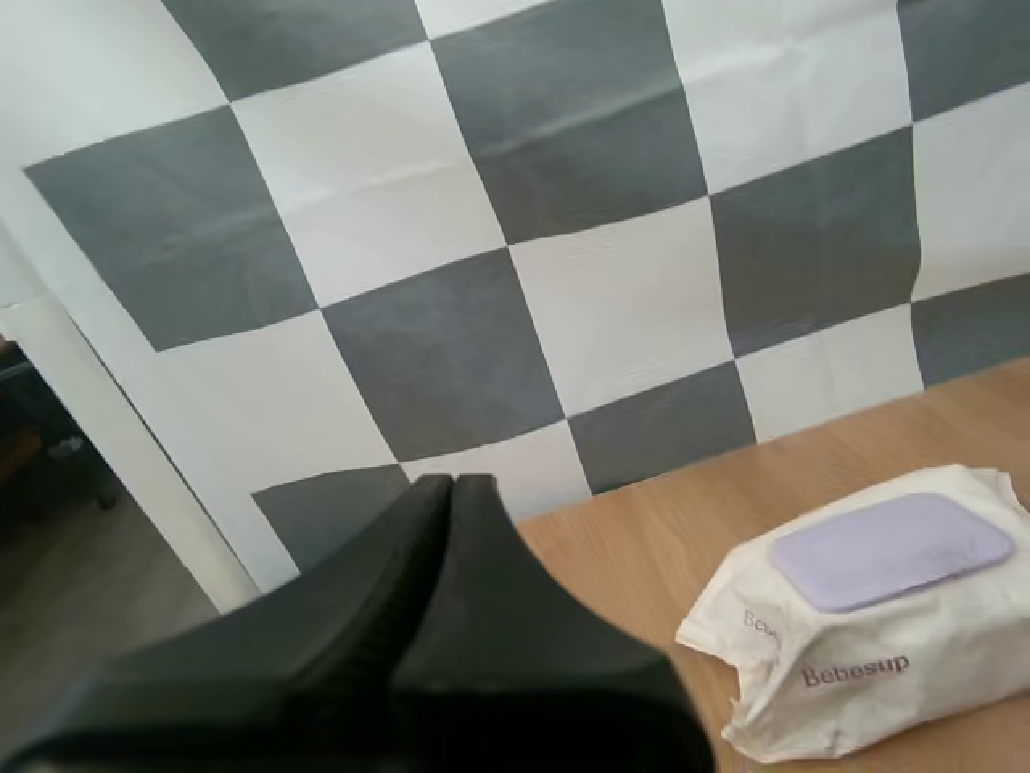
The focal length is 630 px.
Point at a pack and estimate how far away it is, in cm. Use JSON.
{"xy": [861, 619], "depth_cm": 30.3}
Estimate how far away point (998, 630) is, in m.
0.30
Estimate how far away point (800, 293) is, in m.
0.52
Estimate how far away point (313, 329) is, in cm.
49.4
